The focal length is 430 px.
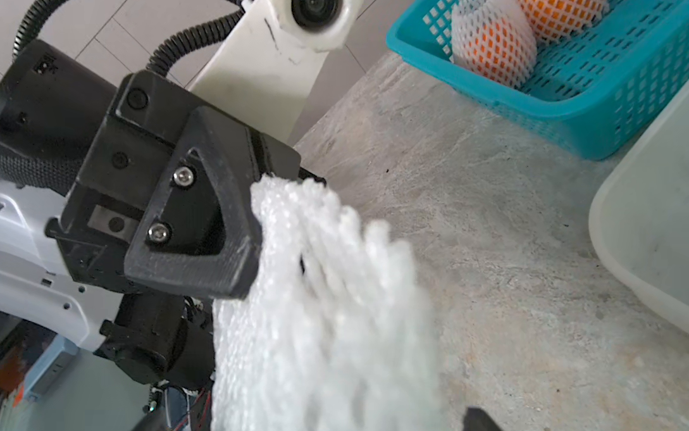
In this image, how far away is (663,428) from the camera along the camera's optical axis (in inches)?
10.74

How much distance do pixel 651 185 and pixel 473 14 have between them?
0.671 ft

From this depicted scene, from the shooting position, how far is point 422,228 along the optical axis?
1.471 feet

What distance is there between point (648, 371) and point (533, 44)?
288 mm

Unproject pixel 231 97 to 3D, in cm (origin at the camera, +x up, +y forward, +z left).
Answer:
(5.2, 19.4, 5.4)

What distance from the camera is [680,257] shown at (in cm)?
30.8

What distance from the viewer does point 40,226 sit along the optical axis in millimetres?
273

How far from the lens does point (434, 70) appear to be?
0.39 meters

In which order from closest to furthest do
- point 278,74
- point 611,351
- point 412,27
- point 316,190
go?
point 316,190 → point 278,74 → point 611,351 → point 412,27

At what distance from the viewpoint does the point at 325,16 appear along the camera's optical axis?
0.18 meters

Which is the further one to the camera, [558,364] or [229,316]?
[558,364]

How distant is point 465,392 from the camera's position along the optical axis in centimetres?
34.6

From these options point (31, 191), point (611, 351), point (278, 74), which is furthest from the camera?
point (611, 351)

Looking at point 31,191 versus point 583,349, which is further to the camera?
point 583,349

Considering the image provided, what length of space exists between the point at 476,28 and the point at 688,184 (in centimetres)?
20.5

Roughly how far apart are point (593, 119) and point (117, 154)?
30.9 centimetres

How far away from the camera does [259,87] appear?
195 mm

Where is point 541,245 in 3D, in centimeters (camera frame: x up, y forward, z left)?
(-2.1, 36.8, -16.0)

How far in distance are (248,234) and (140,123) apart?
0.281 feet

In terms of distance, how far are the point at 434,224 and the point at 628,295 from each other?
17.1cm

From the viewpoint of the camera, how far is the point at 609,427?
287 millimetres

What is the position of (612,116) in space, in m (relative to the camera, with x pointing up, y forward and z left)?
(0.068, 0.323, -0.193)
